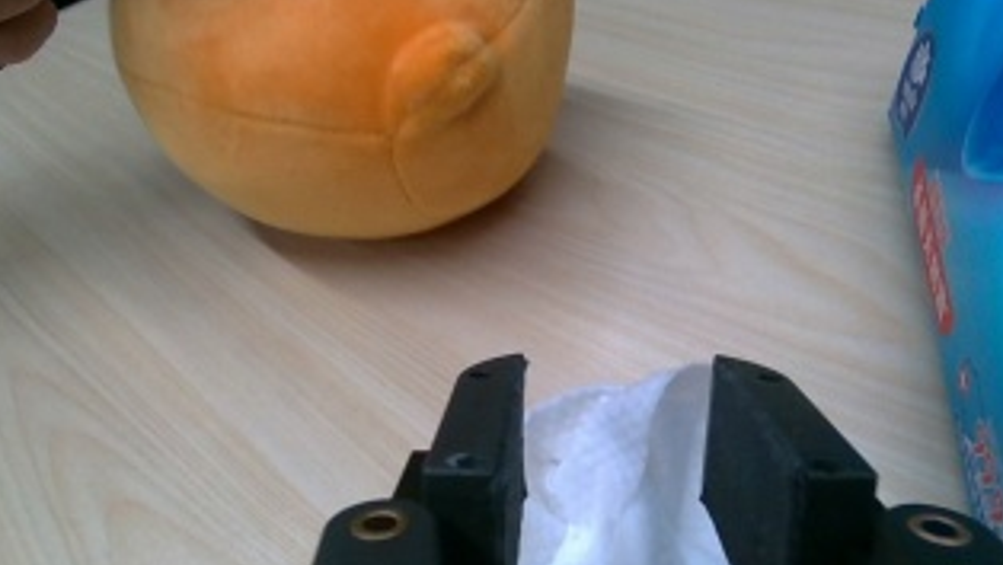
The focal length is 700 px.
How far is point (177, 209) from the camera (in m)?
0.287
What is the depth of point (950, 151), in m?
0.161
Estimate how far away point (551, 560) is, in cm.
14.5
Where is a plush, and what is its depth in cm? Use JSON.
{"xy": [343, 97], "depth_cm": 18.3}
